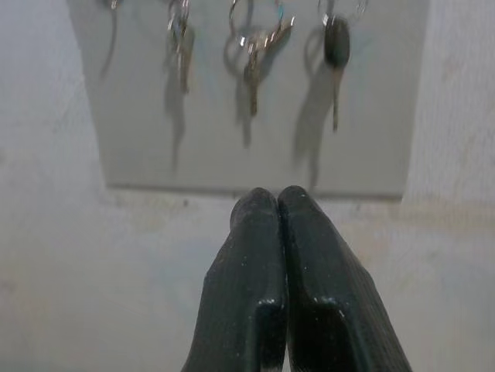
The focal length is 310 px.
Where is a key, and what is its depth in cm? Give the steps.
Pixel: (337, 35)
Endpoints: (337, 17), (337, 127)
Size in pixels = 127 - 17 = 110 px
Actual size ~ 8.6 cm
Distance from the camera = focal length * actual size / size in pixels = 310 * 8.6 / 110 = 24.2 cm
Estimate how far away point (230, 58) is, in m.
0.276
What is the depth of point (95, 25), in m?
0.303
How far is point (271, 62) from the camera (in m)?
0.268
